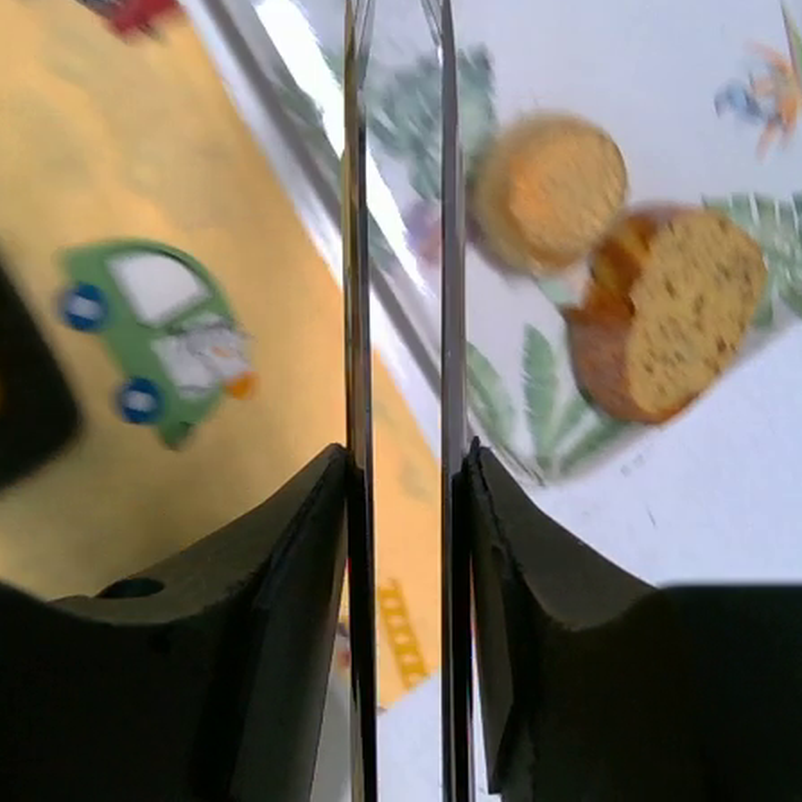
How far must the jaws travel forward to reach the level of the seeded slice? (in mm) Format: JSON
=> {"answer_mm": 152}
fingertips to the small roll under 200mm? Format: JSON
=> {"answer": true}
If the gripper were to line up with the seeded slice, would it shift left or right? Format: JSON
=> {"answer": "right"}
